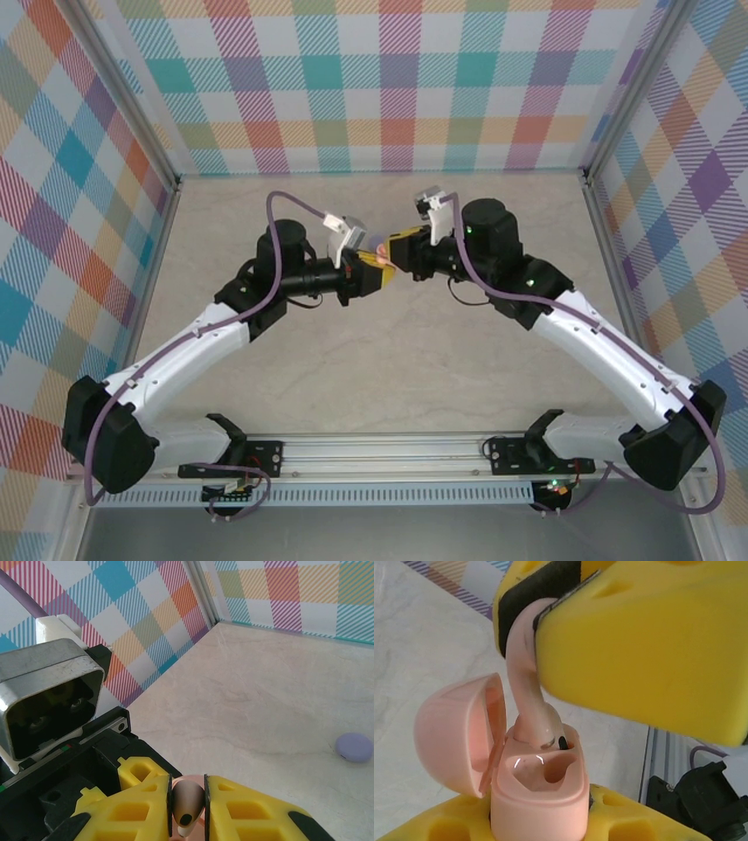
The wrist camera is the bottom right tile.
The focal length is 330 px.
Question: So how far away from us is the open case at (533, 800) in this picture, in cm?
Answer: 5.9 centimetres

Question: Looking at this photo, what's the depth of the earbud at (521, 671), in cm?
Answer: 6.5 centimetres

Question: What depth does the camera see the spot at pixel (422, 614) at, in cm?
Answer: 58.7 centimetres

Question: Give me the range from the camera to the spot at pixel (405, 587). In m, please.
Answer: 0.615 metres

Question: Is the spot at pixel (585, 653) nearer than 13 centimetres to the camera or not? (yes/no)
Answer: Yes

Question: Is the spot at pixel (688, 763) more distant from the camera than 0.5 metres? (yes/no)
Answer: Yes

